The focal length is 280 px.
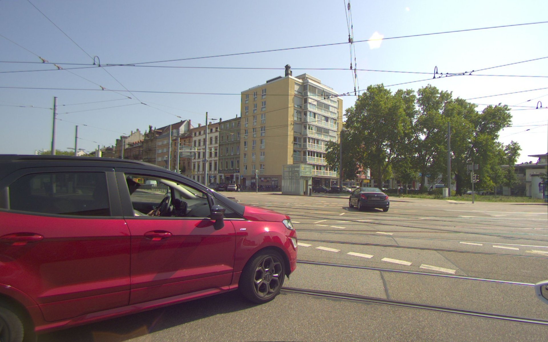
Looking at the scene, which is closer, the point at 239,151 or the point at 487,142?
the point at 487,142

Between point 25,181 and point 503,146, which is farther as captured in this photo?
point 503,146

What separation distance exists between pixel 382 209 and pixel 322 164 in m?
47.7

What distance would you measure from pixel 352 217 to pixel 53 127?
23971 mm

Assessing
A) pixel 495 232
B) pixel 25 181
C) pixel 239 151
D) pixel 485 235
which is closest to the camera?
pixel 25 181

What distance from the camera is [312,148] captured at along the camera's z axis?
60.4 meters

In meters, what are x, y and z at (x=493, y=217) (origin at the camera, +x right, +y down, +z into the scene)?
(10.04, 1.98, 12.98)

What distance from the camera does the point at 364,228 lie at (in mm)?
9165

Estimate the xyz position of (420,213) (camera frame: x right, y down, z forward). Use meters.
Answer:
(7.52, 2.00, 14.65)

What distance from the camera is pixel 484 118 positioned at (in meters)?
52.3

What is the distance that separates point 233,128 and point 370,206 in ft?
183

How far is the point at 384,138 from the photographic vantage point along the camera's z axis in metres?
52.5

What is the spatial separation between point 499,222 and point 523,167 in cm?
7513

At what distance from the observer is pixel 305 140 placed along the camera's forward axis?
59.1 metres

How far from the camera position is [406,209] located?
54.8 feet

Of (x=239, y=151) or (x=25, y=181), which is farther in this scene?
(x=239, y=151)

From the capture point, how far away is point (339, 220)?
36.0 feet

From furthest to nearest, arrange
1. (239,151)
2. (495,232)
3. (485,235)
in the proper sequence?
(239,151) > (495,232) > (485,235)

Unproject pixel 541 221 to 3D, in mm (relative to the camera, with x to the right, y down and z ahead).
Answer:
(11290, 1972, 11960)

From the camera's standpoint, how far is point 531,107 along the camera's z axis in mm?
14141

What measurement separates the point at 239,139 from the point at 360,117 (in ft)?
93.2

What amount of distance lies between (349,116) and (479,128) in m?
24.1

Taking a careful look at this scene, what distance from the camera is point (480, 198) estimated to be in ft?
115
